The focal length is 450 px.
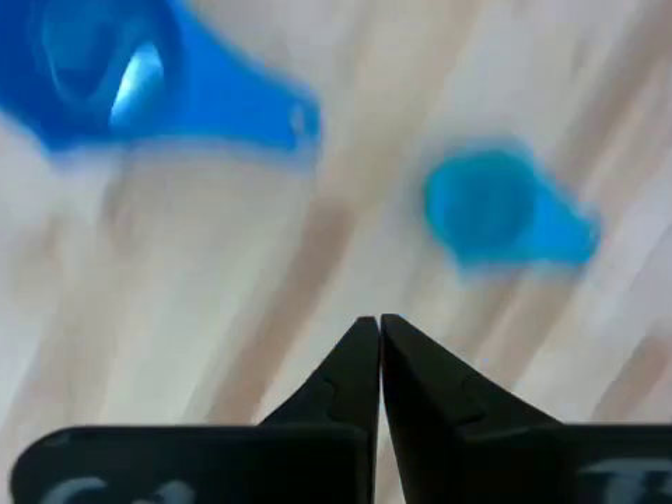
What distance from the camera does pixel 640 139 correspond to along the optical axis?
0.306 metres

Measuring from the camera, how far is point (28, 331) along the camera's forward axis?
24.0 cm

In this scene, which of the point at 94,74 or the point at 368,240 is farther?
the point at 368,240

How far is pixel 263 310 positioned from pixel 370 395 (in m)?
0.211

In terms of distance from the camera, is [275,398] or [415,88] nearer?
[415,88]

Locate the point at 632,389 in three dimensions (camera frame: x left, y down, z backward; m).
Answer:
(-0.246, 0.115, -0.372)

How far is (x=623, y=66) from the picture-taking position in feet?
0.942

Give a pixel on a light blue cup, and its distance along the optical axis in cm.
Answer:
(500, 216), 27.0 cm

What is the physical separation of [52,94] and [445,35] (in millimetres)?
199

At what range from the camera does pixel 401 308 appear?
0.295m

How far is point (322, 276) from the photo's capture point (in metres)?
0.275

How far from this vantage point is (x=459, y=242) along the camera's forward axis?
0.258 metres

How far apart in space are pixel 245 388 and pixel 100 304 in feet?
0.325

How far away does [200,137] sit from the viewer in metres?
0.194

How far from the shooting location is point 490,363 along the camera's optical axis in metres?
0.327

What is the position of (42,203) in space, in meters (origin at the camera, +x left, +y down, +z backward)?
(0.147, -0.024, -0.225)

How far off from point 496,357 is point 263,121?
0.236 m

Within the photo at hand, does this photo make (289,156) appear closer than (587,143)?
Yes
